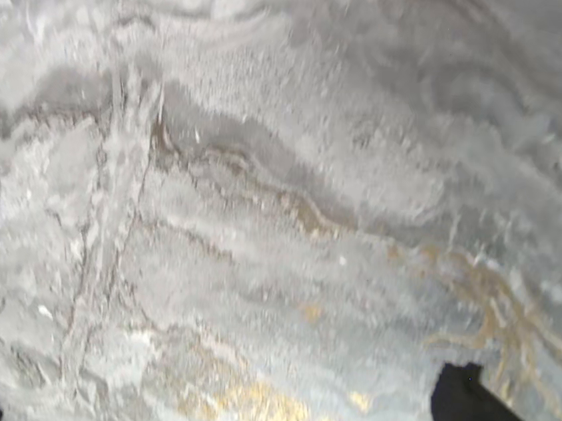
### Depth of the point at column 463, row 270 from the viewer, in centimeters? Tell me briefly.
From the viewpoint of this photo, the point at column 463, row 270 is 20.2 cm away.

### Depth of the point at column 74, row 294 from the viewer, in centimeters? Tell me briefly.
From the viewpoint of this photo, the point at column 74, row 294 is 28.6 cm away.

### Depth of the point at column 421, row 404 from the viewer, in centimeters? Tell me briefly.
From the viewpoint of this photo, the point at column 421, row 404 is 20.8 cm away.

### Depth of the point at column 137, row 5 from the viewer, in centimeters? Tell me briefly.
From the viewpoint of this photo, the point at column 137, row 5 is 27.1 cm away.

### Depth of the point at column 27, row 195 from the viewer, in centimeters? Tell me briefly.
From the viewpoint of this photo, the point at column 27, row 195 is 30.6 cm away.

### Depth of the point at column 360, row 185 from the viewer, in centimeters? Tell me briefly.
From the viewpoint of this photo, the point at column 360, row 185 is 21.7 cm away.

